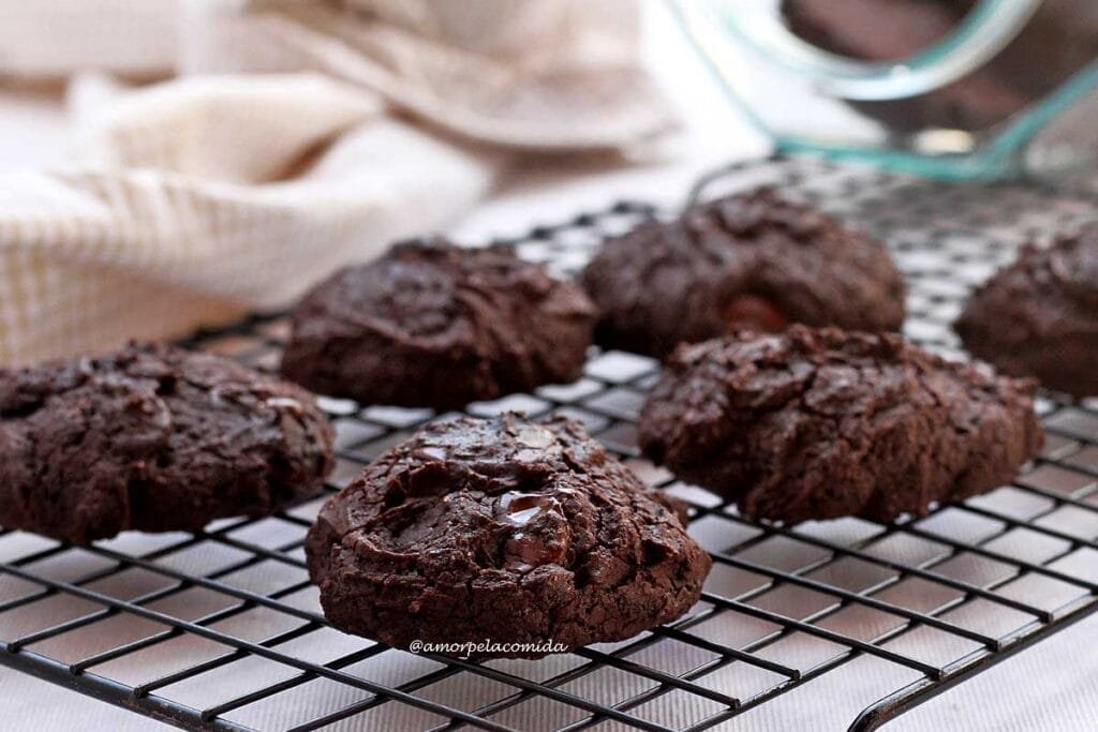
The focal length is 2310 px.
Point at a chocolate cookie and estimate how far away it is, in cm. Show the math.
Pixel: (503, 542)
Endpoints: (309, 539), (707, 555)
Size in pixels = √((707 − 309)² + (555 − 539)²) = 398 px
Actual size ≈ 6.8 cm
Distance = focal length × actual size ÷ size in pixels = 2310 × 6.8 ÷ 398 = 39.5 cm
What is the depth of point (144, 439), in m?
0.434
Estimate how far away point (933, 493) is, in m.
0.440
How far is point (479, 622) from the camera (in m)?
0.381
